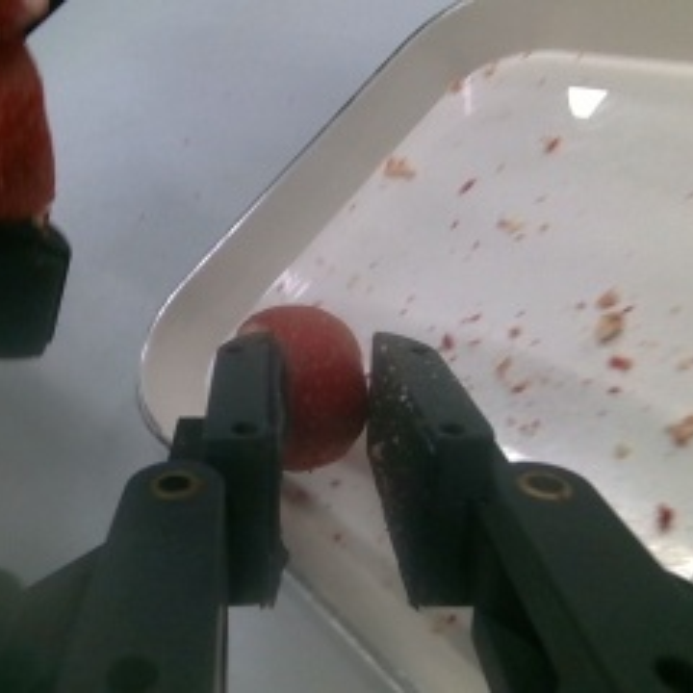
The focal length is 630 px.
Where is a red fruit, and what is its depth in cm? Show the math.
Pixel: (321, 359)
Edges: (287, 308), (339, 458)
Size in pixels = sqrt((339 - 287)^2 + (458 - 308)^2) = 159 px
Physical size: about 2.6 cm
Distance from the camera = focal length * physical size / size in pixels = 630 * 2.6 / 159 = 10.3 cm
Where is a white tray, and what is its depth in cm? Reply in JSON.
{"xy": [590, 148], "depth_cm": 14.1}
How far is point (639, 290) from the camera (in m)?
0.12
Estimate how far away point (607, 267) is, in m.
0.12
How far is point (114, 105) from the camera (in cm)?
28.2
